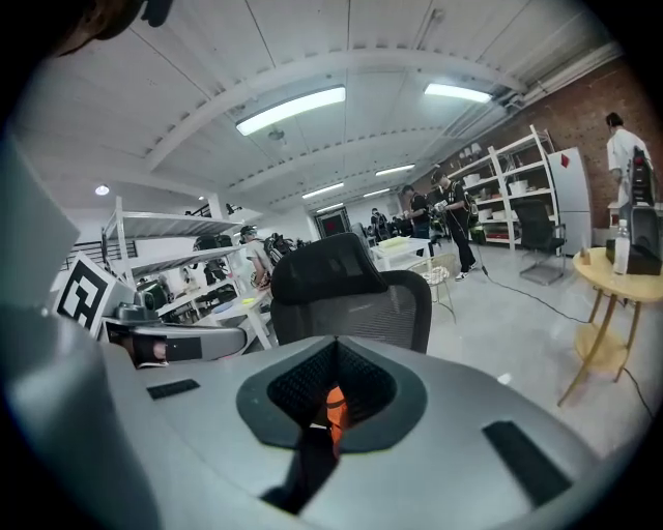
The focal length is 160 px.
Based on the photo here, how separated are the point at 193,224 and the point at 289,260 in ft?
6.912

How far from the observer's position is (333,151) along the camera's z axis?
2.857 m

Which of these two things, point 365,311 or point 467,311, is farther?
point 467,311

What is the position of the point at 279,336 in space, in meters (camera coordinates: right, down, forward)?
(-0.202, 0.279, 0.510)

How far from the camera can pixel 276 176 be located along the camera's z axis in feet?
9.941

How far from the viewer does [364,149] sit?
9.691ft

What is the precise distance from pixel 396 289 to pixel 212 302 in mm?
5139

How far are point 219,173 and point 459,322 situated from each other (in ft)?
13.972

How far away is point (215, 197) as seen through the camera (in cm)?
250.3

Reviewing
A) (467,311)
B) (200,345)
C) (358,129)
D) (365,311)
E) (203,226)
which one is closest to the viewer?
(200,345)

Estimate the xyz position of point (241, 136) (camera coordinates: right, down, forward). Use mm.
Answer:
(-1345, -1780, 1689)

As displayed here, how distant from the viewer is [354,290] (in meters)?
0.415

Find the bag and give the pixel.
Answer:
(335, 412)

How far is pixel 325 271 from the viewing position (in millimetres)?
444

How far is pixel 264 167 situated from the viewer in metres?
2.768

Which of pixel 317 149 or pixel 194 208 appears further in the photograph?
pixel 194 208

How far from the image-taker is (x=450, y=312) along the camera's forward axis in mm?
1501

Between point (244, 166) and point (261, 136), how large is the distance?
2.766 ft
